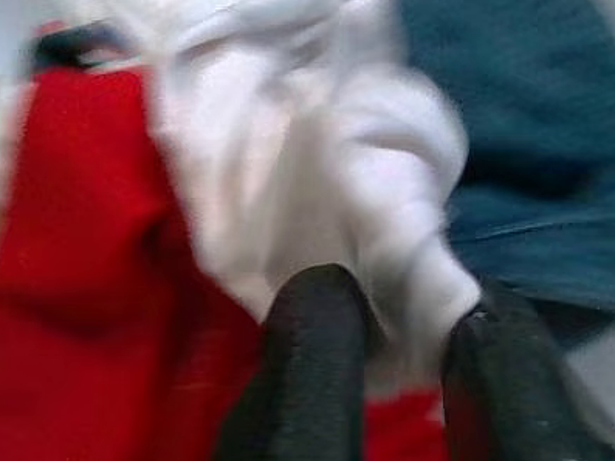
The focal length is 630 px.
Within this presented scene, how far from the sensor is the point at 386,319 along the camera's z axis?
85 mm

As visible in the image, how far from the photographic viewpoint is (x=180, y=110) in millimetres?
194

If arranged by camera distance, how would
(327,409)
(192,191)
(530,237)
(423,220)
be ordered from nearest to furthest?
(327,409) → (423,220) → (192,191) → (530,237)

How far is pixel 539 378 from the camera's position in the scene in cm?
6.5

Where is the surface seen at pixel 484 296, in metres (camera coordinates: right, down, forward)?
(0.022, 0.008, 0.079)

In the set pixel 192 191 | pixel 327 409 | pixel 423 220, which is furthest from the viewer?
pixel 192 191

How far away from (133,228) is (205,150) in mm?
30

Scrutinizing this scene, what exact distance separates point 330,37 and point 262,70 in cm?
5.3

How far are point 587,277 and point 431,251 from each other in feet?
0.51

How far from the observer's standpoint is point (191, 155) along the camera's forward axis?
0.17 meters

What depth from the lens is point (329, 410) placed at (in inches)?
2.43

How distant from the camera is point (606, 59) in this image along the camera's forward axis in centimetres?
32.2

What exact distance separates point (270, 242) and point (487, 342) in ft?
0.24

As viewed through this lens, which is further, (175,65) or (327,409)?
(175,65)

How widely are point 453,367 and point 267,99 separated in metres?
0.14

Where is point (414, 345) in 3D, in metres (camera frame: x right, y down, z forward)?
(0.014, 0.015, 0.081)

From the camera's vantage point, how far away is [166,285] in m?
0.17

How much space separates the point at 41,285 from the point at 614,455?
0.496ft

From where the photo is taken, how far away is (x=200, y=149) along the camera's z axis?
0.579 ft

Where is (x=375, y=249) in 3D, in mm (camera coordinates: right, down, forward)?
(9, 3, 86)

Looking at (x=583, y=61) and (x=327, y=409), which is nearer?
(x=327, y=409)

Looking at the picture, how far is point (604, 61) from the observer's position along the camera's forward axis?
0.32 metres

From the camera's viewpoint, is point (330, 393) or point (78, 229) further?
point (78, 229)
